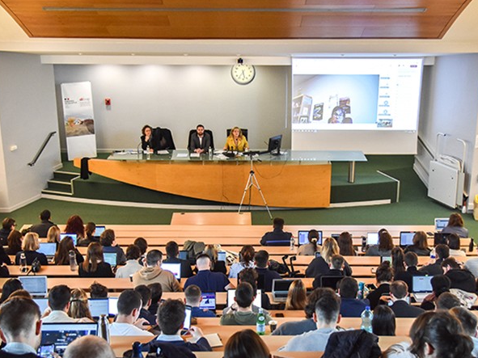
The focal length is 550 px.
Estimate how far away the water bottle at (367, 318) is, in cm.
412.5
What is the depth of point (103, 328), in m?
3.410
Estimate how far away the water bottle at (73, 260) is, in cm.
664.1
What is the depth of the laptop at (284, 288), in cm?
545.3
